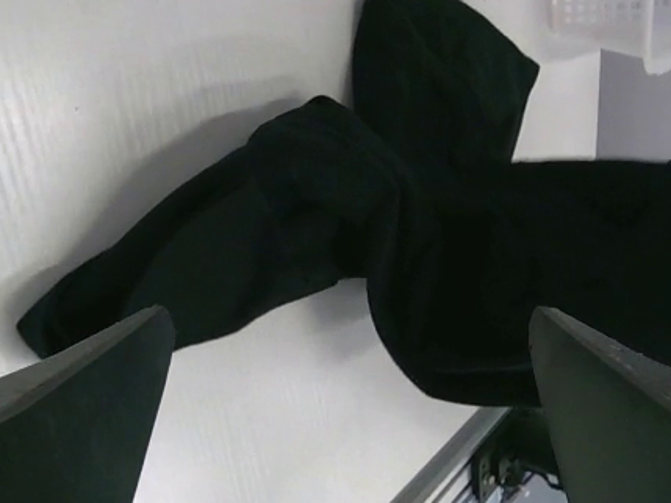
Input: Depth reading at the spot at (x=623, y=470), in inches?
Output: 3.9
Input: Work out how far the spot at (x=232, y=167) is from the camera's viewpoint. Report lengths in inches.
Output: 11.9
Input: From the camera, how far is the spot at (x=219, y=152), in inches?
Output: 13.4
Input: Please determine whether the spot at (x=387, y=99) is closer to the camera than the spot at (x=585, y=139).
Output: Yes.
Input: The spot at (x=562, y=458) — depth, in inches?
Output: 5.0
